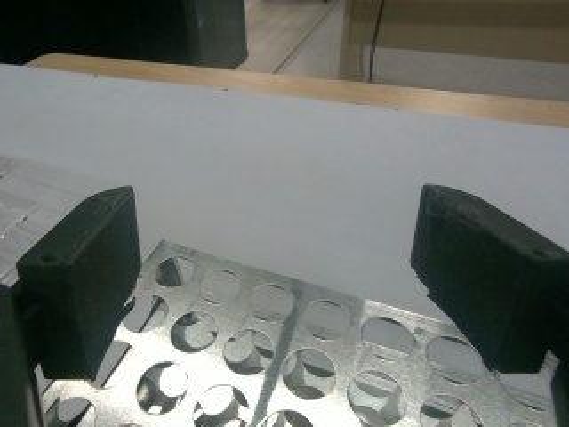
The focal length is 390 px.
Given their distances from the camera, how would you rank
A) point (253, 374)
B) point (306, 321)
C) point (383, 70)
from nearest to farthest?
point (253, 374)
point (306, 321)
point (383, 70)

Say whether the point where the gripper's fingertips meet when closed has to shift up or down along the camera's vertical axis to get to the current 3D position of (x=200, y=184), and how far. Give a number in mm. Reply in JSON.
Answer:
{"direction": "up", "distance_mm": 32}

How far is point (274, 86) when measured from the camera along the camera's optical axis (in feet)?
1.71

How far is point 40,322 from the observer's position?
0.07 m

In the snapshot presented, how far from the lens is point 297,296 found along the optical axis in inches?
6.41

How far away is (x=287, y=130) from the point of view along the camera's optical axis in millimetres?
401

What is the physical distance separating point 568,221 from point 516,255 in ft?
0.91

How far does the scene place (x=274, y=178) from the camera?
342 mm

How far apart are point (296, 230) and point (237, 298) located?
0.14 m

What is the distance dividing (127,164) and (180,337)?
0.25m

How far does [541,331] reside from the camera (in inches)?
3.08

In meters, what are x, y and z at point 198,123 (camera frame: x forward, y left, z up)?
(0.415, 0.095, 0.098)

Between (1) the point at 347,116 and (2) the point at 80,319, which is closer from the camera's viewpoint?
(2) the point at 80,319

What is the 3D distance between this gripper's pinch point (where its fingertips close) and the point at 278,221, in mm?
189

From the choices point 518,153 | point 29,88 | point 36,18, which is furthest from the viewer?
point 36,18

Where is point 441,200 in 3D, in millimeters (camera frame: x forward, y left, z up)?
(94, -37, 3)

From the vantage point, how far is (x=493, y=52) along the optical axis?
1.40 metres

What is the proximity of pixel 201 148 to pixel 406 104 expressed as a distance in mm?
257

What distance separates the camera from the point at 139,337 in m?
0.15

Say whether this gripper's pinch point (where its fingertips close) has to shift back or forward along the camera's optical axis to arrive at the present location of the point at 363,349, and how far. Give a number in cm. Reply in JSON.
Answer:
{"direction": "forward", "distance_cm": 3.3}

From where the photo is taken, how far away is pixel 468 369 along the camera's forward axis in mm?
215

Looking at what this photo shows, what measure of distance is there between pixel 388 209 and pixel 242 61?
203.2 cm

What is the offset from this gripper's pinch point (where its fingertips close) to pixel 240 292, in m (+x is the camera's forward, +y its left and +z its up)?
(0.051, 0.017, -0.027)

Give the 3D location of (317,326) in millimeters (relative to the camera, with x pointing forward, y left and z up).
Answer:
(156, -13, -45)

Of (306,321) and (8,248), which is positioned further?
(8,248)

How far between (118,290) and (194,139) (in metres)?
0.33

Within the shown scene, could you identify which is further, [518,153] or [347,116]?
[347,116]
